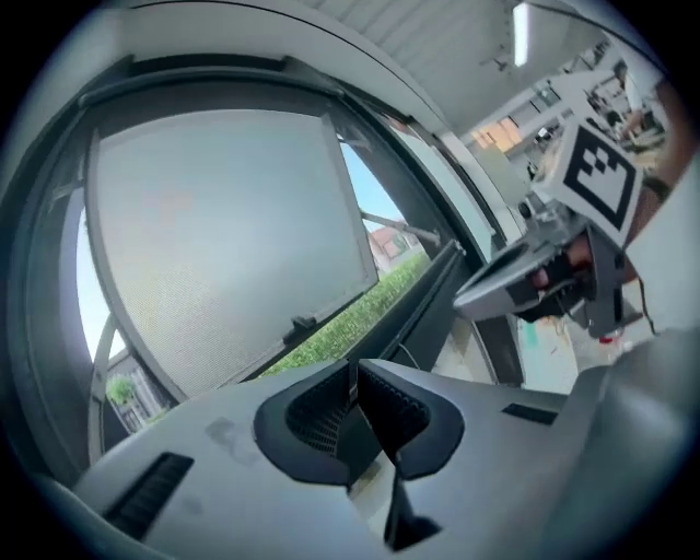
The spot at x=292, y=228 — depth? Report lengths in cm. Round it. Depth: 49 centimeters.
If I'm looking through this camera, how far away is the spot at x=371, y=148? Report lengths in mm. Roughly 489 millimeters.
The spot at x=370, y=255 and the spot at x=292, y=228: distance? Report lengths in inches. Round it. Straight line: 13 inches.
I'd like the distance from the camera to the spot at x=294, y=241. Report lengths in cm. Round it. 49 centimeters or so.
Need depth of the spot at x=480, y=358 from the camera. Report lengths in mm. 557 millimeters, roughly.
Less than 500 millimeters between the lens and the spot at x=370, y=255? no
